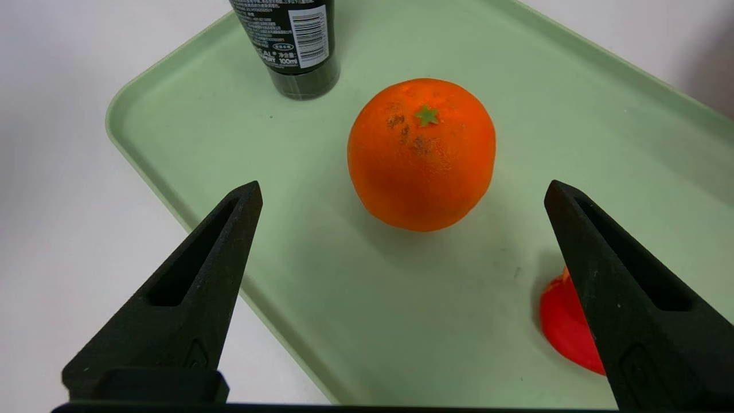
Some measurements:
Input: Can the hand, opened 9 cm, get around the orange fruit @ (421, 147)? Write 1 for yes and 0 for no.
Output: 1
